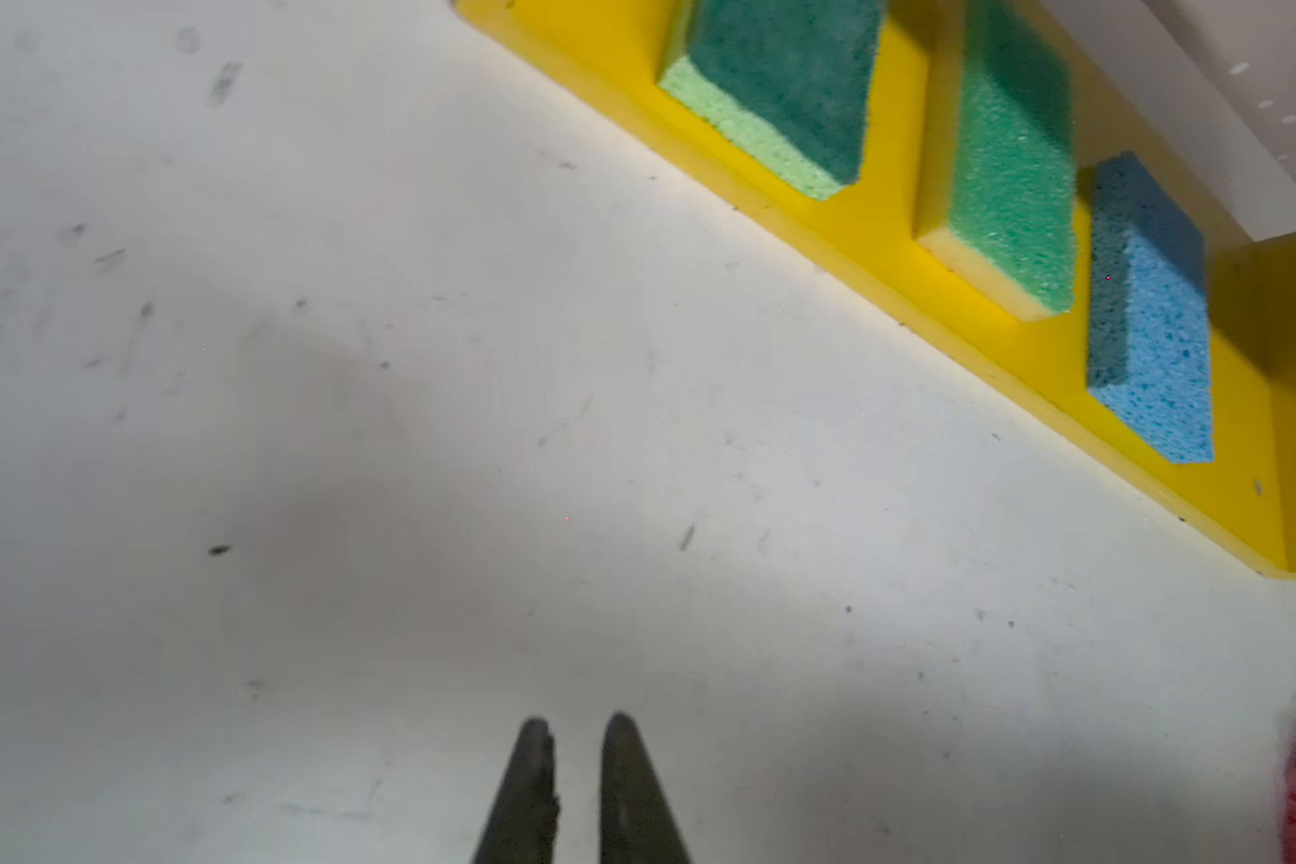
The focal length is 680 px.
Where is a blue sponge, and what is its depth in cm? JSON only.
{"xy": [1146, 240], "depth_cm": 31.6}
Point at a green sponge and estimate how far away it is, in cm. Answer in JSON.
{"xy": [776, 26], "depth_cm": 20.4}
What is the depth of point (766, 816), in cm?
18.9
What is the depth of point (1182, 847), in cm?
29.0
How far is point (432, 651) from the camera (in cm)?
15.3
